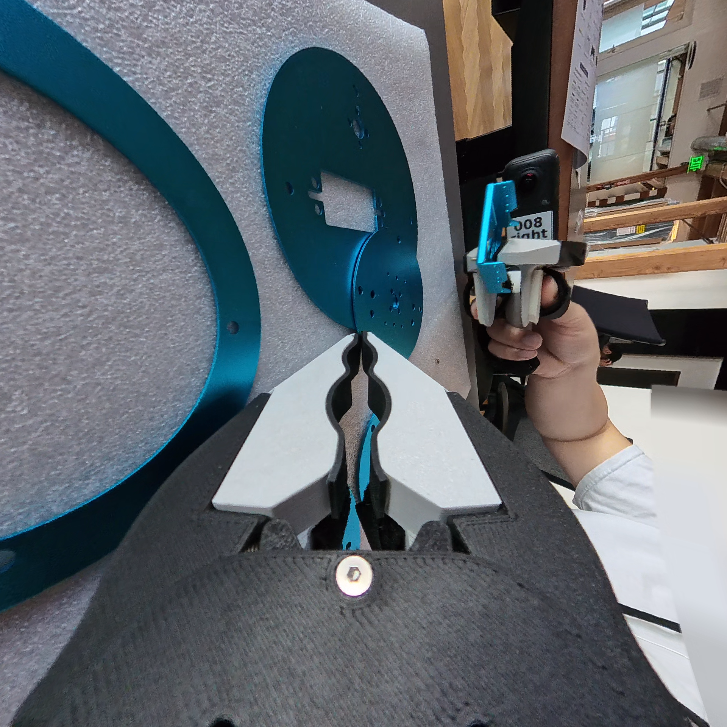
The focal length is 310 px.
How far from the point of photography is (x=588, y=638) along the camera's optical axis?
0.151 ft

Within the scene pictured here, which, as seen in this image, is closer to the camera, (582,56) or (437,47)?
(437,47)

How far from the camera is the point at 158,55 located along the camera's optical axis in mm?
79

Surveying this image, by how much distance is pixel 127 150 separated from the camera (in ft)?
0.240

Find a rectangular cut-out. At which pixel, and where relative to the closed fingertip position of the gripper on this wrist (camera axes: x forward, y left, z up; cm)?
[348, 205], offset (-1.0, 0.6, 6.0)

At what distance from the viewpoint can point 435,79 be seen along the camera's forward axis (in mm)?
216

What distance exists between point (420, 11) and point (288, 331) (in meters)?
0.234

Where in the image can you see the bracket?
(493, 232)

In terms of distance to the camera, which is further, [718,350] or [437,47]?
[718,350]

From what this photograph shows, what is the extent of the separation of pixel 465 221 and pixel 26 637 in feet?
3.249

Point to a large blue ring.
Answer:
[220, 220]

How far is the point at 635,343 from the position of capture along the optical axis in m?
4.570

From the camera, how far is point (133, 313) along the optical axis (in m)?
0.077

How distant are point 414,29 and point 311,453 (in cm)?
24.9

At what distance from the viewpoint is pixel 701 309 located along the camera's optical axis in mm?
4326

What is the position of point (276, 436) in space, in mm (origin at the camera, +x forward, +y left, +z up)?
(81, 23, -19)

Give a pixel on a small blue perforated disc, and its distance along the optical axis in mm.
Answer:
(389, 291), 176 mm

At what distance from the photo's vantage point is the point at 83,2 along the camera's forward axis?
67 mm

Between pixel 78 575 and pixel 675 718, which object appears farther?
pixel 78 575

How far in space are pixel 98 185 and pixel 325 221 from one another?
0.253 feet

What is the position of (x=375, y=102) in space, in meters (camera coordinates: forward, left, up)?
(0.153, -0.006, 0.131)

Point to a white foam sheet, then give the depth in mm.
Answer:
(118,275), 75 mm
